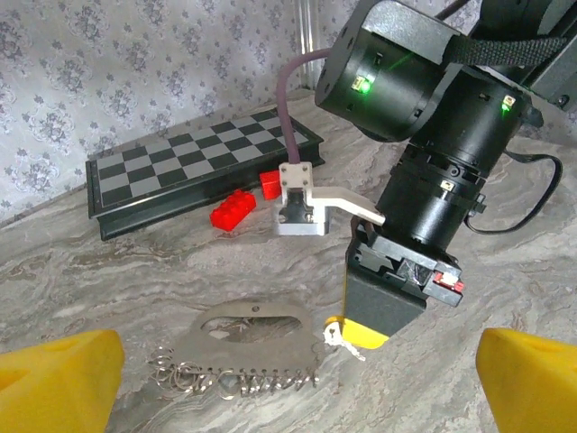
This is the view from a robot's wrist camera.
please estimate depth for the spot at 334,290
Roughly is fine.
15 in
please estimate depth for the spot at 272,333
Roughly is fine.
14 in
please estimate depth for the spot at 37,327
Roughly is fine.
15 in
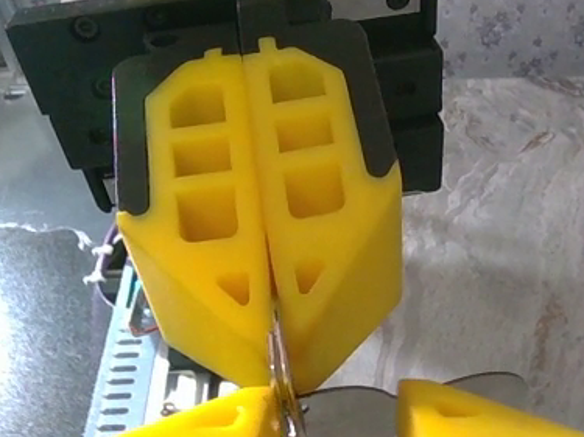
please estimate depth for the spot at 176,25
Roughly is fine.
5 in
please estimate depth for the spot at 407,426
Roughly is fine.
3 in
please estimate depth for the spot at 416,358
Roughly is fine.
18 in
